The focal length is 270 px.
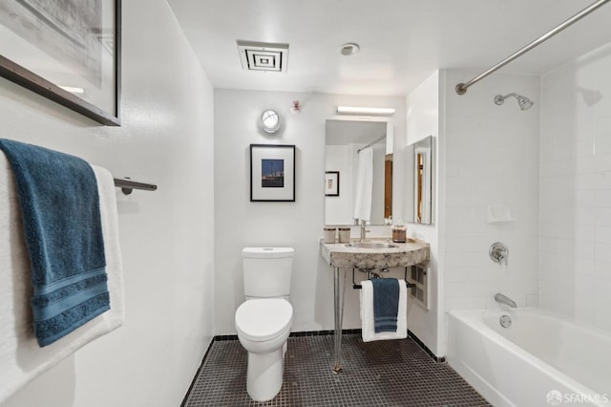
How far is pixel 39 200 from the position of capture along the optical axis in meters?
0.51

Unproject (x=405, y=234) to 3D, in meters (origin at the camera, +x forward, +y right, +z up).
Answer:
(2.37, 0.88, -0.27)

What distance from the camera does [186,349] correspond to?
1679 millimetres

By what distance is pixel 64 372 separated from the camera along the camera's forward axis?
2.36 ft

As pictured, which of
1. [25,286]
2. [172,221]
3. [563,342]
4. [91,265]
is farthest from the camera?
[563,342]

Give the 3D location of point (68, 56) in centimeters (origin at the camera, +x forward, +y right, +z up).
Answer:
(71, -63, 39)

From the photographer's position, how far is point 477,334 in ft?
5.85

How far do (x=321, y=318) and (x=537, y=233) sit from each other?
192cm

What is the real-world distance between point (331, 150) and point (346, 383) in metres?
1.83

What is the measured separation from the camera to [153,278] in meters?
1.21

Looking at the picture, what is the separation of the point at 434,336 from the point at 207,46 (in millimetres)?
2655

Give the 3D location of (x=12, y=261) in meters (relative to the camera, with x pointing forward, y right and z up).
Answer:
(0.46, -0.51, -0.10)

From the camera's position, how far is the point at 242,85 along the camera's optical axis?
2.30 m

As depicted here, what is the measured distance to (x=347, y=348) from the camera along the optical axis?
227 cm

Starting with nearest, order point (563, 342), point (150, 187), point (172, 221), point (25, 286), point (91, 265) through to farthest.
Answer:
point (25, 286)
point (91, 265)
point (150, 187)
point (172, 221)
point (563, 342)

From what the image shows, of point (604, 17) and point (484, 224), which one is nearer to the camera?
point (604, 17)

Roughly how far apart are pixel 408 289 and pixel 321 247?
884 millimetres

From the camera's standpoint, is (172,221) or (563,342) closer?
(172,221)

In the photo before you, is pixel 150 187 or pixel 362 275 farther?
pixel 362 275

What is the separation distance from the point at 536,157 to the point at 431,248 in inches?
43.6

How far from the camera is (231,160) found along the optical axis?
7.83 ft

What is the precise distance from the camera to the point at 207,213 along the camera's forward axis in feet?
7.20

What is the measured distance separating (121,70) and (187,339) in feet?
5.02
